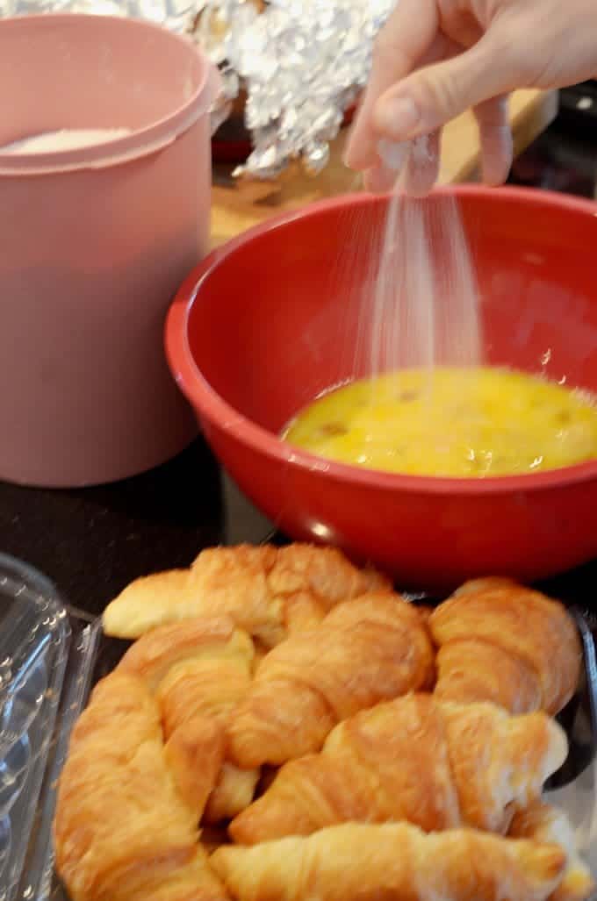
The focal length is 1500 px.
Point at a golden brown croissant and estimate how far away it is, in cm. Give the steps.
Position in the image: (411, 769)
Opposite edges: (230, 826), (565, 740)
Size in pixels = sqrt((565 - 230)^2 + (826 - 740)^2) = 346 px
Real size: about 13.0 cm
Depth = focal length * real size / size in pixels = 1500 * 13.0 / 346 = 56.4 cm
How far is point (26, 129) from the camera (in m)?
0.814
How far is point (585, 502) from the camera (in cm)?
63.4
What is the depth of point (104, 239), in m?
0.707
